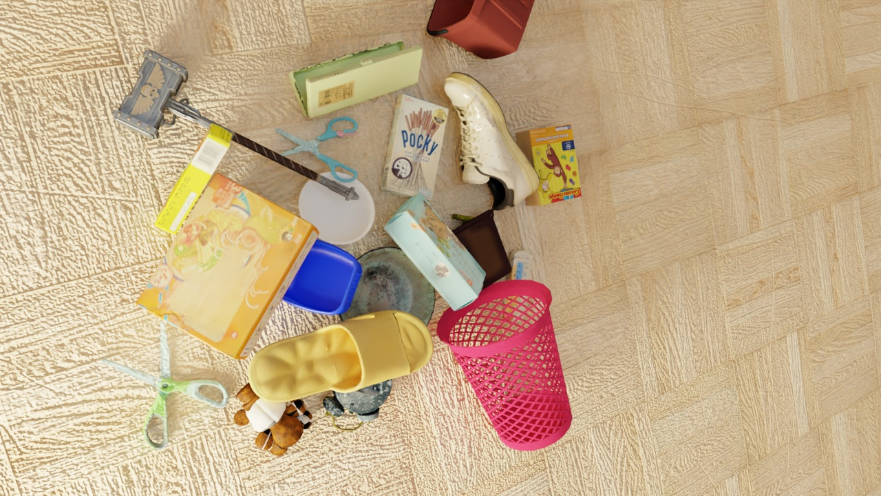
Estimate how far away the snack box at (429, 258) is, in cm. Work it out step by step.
Edge pixels: (400, 206), (476, 298)
True size across the view ≈ 18.2 cm
Apparent size = sqrt((476 - 400)^2 + (298 - 206)^2) = 119 px
Focal length ≈ 630 px
Depth = focal length * true size / apparent size = 630 * 18.2 / 119 = 96.4 cm
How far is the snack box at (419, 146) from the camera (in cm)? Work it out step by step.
Edge pixels: (423, 100), (405, 196)
True size across the view ≈ 15.1 cm
Apparent size = sqrt((423 - 405)^2 + (196 - 100)^2) = 98 px
Depth = focal length * true size / apparent size = 630 * 15.1 / 98 = 97.1 cm
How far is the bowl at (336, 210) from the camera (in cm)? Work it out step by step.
Edge pixels: (298, 211), (375, 211)
True size across the view ≈ 11.0 cm
Apparent size = 375 - 298 = 77 px
Depth = focal length * true size / apparent size = 630 * 11.0 / 77 = 90.0 cm
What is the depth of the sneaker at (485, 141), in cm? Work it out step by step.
Edge pixels: (446, 77), (516, 205)
True size across the view ≈ 23.1 cm
Apparent size = sqrt((516 - 446)^2 + (205 - 77)^2) = 146 px
Depth = focal length * true size / apparent size = 630 * 23.1 / 146 = 99.7 cm
